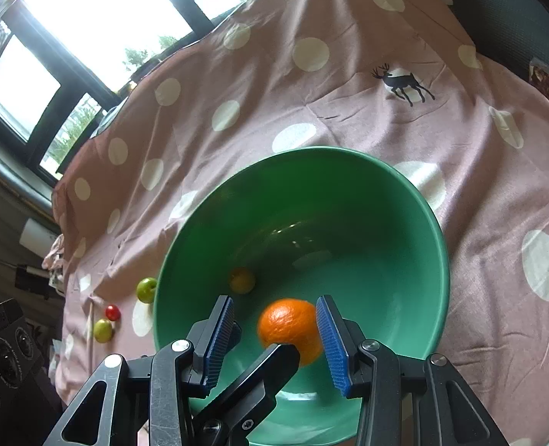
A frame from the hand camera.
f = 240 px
1. farther from camera: the spot at x=279, y=79 or the spot at x=266, y=441?
Looks like the spot at x=279, y=79.
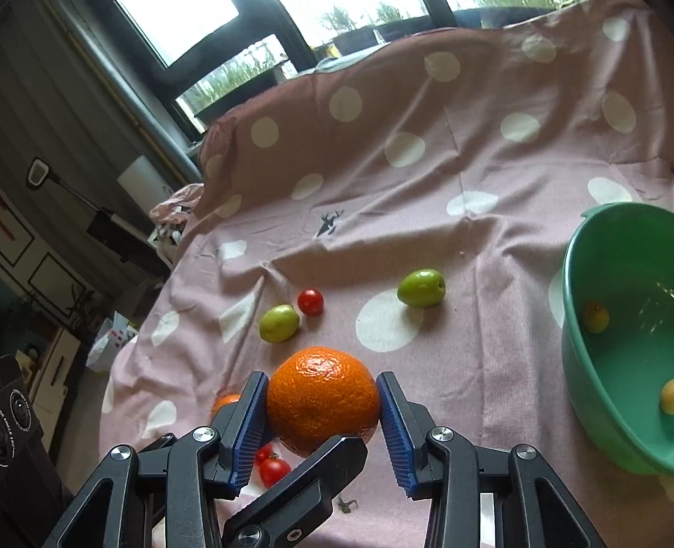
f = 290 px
2. farther from camera: the spot at x=549, y=311 or the spot at x=355, y=98?
Looks like the spot at x=355, y=98.
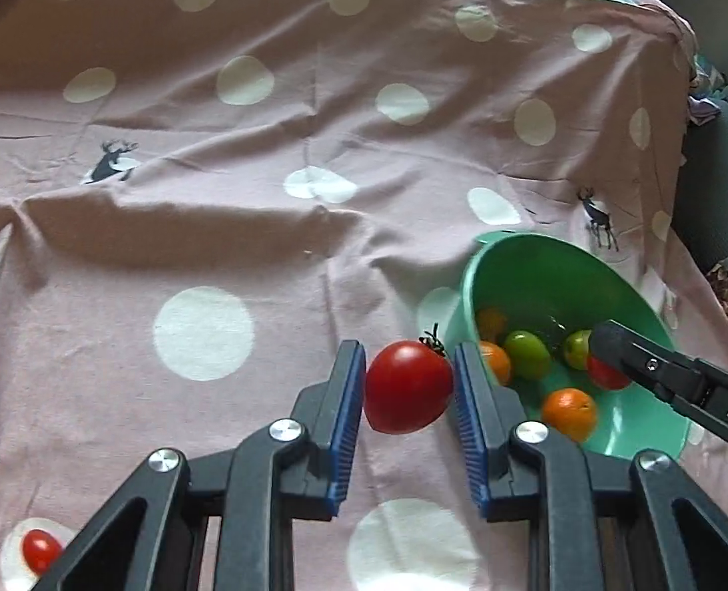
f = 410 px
3. farther from camera: the spot at x=499, y=428 or the spot at x=379, y=76?
Looks like the spot at x=379, y=76.
